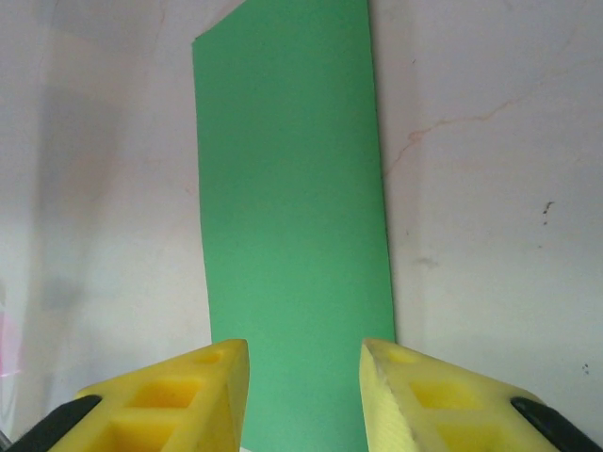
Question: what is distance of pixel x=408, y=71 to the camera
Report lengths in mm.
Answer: 118 mm

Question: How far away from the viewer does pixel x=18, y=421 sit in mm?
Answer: 381 mm

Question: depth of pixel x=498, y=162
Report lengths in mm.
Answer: 103 mm

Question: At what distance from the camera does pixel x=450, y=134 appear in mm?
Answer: 111 mm

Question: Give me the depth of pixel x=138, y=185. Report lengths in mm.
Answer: 222 mm

